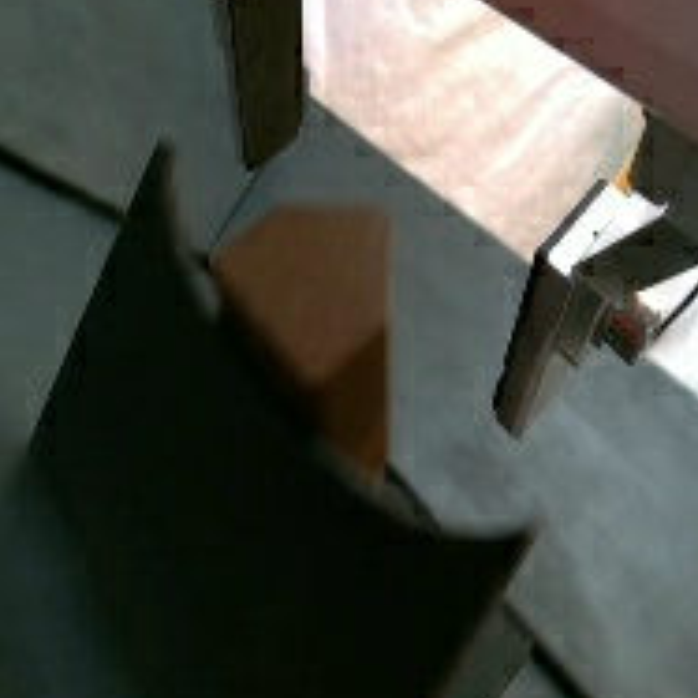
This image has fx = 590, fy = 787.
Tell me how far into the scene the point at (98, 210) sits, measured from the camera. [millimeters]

381 mm

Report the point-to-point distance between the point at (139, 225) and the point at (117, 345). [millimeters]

24 mm

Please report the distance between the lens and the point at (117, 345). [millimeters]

151 mm

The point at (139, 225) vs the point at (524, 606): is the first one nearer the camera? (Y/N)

Y

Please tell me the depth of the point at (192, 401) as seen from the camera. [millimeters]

135 mm

